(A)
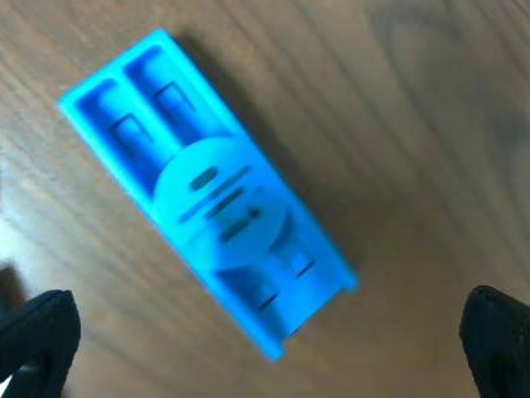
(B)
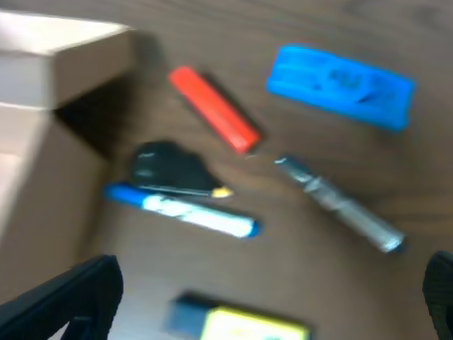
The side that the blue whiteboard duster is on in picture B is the right.
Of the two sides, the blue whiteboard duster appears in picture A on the left.
